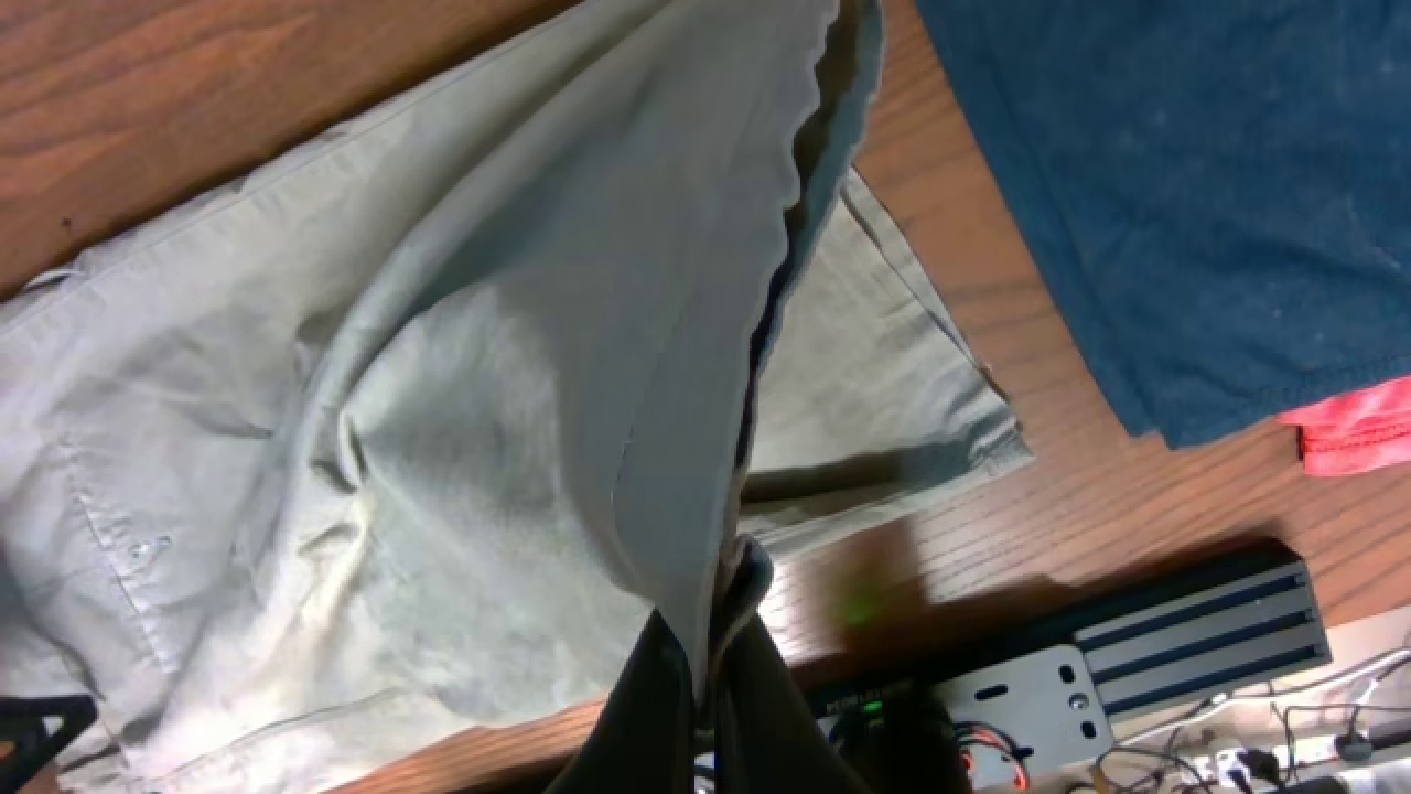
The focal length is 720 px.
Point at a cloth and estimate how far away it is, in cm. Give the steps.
Pixel: (375, 389)
Edges: (356, 120), (563, 707)
Span in the image = √((563 - 356)² + (707 - 120)²) = 622 px
True span ≈ 30.0 cm
Distance from the camera = focal length × true span / span in the image = 720 × 30.0 / 622 = 34.7 cm
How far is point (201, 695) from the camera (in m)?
0.402
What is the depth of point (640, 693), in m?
0.068
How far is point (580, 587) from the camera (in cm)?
35.2
